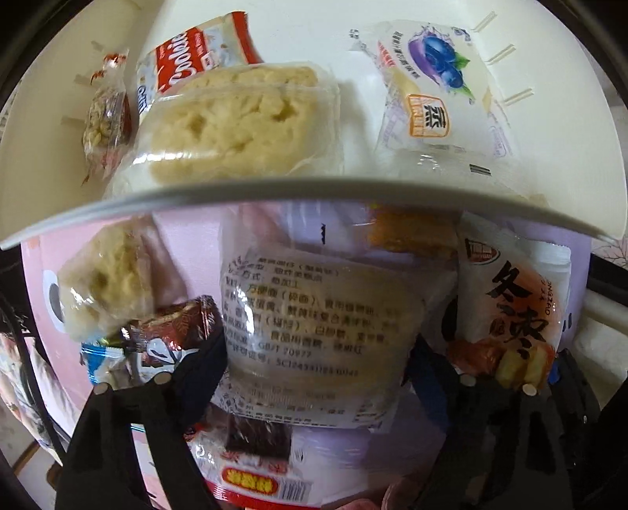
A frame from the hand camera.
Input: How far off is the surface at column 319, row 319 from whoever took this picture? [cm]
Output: 7.4 centimeters.
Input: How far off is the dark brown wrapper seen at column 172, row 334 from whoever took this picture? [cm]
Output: 10.7 centimeters.
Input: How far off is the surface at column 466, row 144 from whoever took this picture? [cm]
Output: 6.7 centimeters.
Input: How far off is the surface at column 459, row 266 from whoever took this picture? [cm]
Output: 9.8 centimeters.
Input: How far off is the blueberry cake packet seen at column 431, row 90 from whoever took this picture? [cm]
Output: 6.1 centimeters.
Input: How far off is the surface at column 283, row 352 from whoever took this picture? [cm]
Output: 7.5 centimeters.
